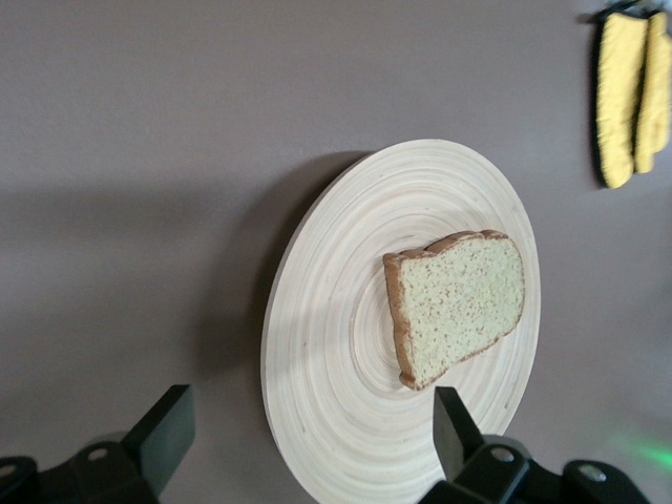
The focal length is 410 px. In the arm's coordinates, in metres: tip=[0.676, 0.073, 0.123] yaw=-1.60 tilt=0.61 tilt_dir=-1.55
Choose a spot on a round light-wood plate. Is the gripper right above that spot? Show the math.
Round light-wood plate: pixel (347, 347)
Going straight down, the gripper lands at: (216, 345)
Gap right in the picture ≈ 0.095 m
Gap up in the picture ≈ -0.015 m
Picture right, in the arm's axes = (cos(yaw), sin(yaw)) = (cos(-1.60), sin(-1.60)) = (-0.029, -1.000)
Picture up, in the arm's axes = (-sin(yaw), cos(yaw)) = (1.000, -0.029)
Move = gap right * picture right + gap up * picture up = 0.095 * (-0.029, -1.000) + (-0.015) * (1.000, -0.029) = (-0.018, -0.095) m
Goal = tip + move = (0.676, 0.073) + (-0.018, -0.095) = (0.658, -0.022) m
Length of the move = sqrt((-0.018)^2 + (-0.095)^2) = 0.097 m
Lined up (within 0.02 m)? 0.097 >= 0.02, so no
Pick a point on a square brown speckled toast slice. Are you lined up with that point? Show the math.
Square brown speckled toast slice: pixel (457, 305)
Going straight down, the gripper lands at: (216, 345)
Gap right in the picture ≈ 0.197 m
Gap up in the picture ≈ 0.008 m
Picture right, in the arm's axes = (cos(yaw), sin(yaw)) = (cos(-1.60), sin(-1.60)) = (-0.029, -1.000)
Picture up, in the arm's axes = (-sin(yaw), cos(yaw)) = (1.000, -0.029)
Move = gap right * picture right + gap up * picture up = 0.197 * (-0.029, -1.000) + 0.008 * (1.000, -0.029) = (0.002, -0.197) m
Goal = tip + move = (0.676, 0.073) + (0.002, -0.197) = (0.678, -0.124) m
Length of the move = sqrt(0.002^2 + (-0.197)^2) = 0.197 m
Lined up (within 0.02 m)? 0.197 >= 0.02, so no
